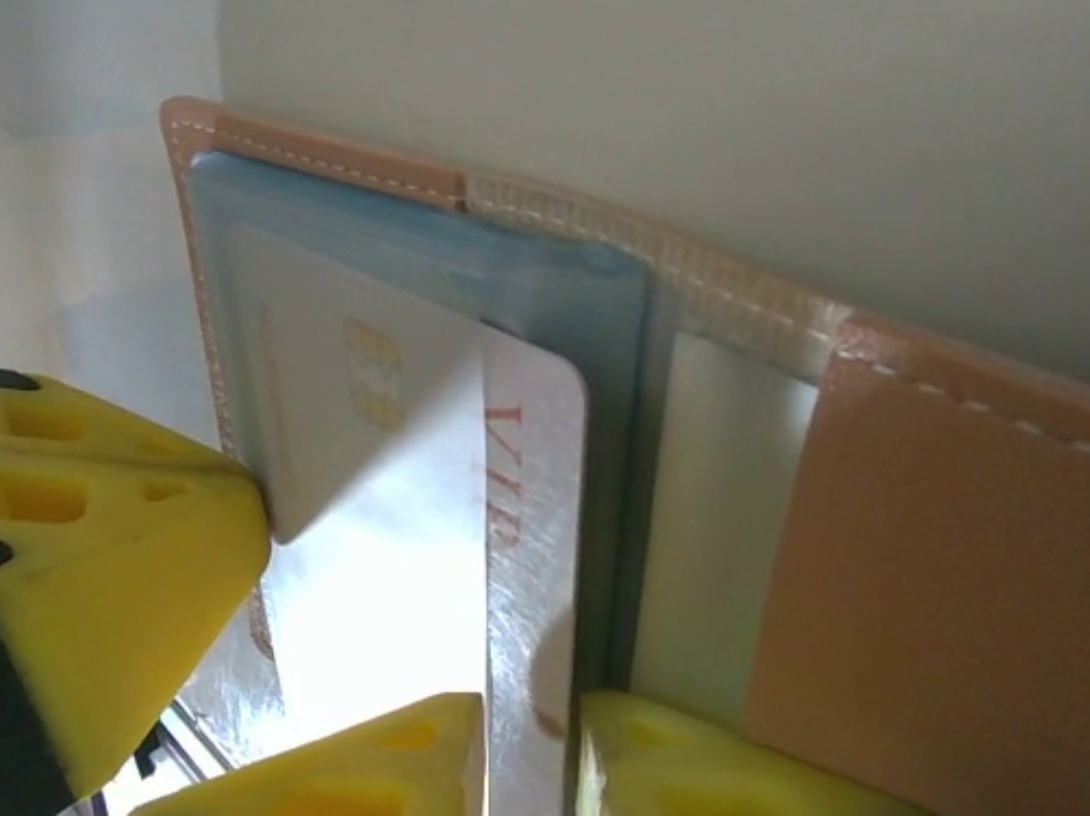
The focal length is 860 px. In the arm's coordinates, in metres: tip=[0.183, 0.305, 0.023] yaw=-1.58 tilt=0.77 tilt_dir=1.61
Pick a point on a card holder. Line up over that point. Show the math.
Card holder: pixel (930, 567)
Going straight down, the gripper lands at: (531, 732)
Gap right in the image ~ 0.034 m
Gap up in the image ~ 0.037 m
Image right, in the arm's axes = (cos(yaw), sin(yaw)) = (cos(-1.58), sin(-1.58)) = (-0.009, -1.000)
Image up, in the arm's axes = (-sin(yaw), cos(yaw)) = (1.000, -0.009)
Move = gap right * image right + gap up * image up = 0.034 * (-0.009, -1.000) + 0.037 * (1.000, -0.009) = (0.037, -0.034) m
New position = tip + move = (0.183, 0.305) + (0.037, -0.034) = (0.220, 0.271) m
Distance to move = sqrt(0.037**2 + (-0.034)**2) = 0.050 m
Lined up before the move (within 0.02 m)? 0.050 >= 0.02, so no
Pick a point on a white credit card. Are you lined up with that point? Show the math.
White credit card: pixel (535, 389)
Going straight down, the gripper lands at: (531, 732)
Gap right in the image ~ 0.001 m
Gap up in the image ~ 0.042 m
Image right, in the arm's axes = (cos(yaw), sin(yaw)) = (cos(-1.58), sin(-1.58)) = (-0.009, -1.000)
Image up, in the arm's axes = (-sin(yaw), cos(yaw)) = (1.000, -0.009)
Move = gap right * image right + gap up * image up = 0.001 * (-0.009, -1.000) + 0.042 * (1.000, -0.009) = (0.042, -0.001) m
New position = tip + move = (0.183, 0.305) + (0.042, -0.001) = (0.225, 0.304) m
Distance to move = sqrt(0.042**2 + (-0.001)**2) = 0.042 m
Lined up (within 0.02 m)? 0.042 >= 0.02, so no
